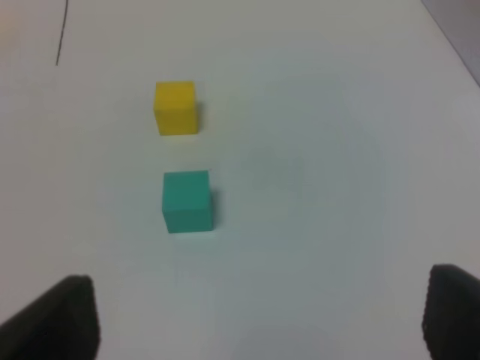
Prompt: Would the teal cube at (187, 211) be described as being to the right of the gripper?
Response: No

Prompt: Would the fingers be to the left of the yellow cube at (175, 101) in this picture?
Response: No

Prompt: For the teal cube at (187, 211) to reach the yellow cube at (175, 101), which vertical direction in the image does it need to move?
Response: up

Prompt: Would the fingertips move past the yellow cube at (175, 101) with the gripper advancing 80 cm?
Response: Yes

